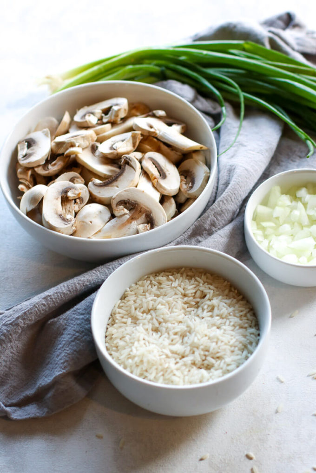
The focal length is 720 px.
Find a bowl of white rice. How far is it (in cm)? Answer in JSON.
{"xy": [181, 329], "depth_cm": 51.2}
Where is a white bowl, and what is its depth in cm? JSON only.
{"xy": [192, 392], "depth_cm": 46.2}
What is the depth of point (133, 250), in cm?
56.2
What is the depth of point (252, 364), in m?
0.475
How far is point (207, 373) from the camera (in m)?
0.487
